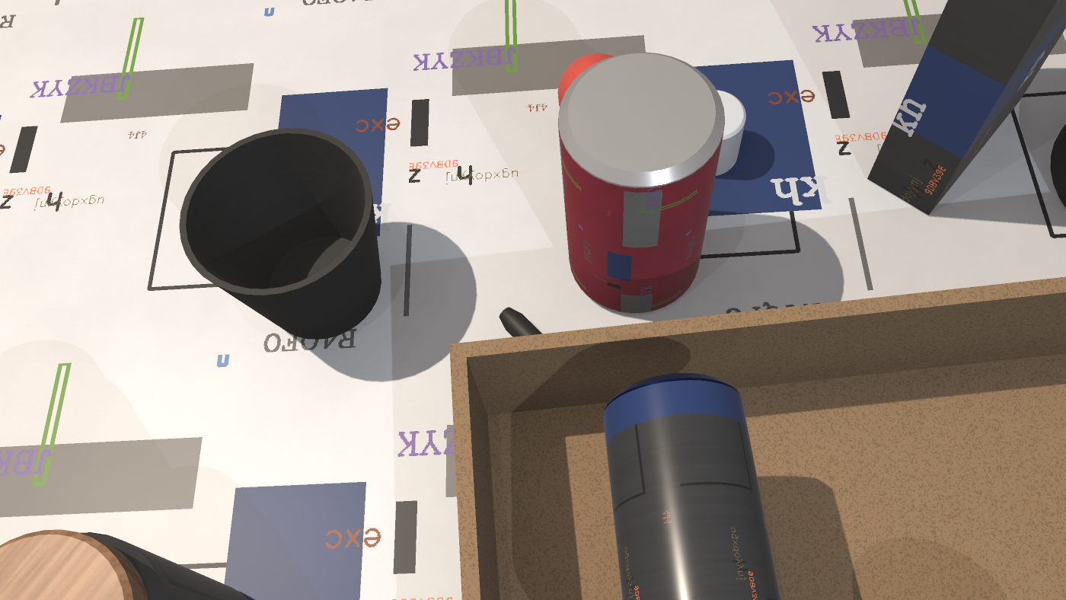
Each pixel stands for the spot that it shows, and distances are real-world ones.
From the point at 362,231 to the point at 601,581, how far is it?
7.27 inches

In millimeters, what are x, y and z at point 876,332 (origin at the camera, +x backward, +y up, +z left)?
(-386, -14, -144)

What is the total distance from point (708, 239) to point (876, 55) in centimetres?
15.4

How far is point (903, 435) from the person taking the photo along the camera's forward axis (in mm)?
418

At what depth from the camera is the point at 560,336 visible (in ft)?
1.224

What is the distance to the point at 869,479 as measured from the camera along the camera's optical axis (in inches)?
16.14

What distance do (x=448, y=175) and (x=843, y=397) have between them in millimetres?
234

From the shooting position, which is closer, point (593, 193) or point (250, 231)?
point (593, 193)

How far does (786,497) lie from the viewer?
0.409 m

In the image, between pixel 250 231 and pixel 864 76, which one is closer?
pixel 250 231

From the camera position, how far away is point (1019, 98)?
18.95 inches

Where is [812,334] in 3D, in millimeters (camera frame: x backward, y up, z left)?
(-382, -14, -116)

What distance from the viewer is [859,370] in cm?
42.5

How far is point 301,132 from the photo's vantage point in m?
0.426

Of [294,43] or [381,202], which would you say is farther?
[294,43]

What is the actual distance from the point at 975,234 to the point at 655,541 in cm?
26.7

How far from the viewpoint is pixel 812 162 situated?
489 mm
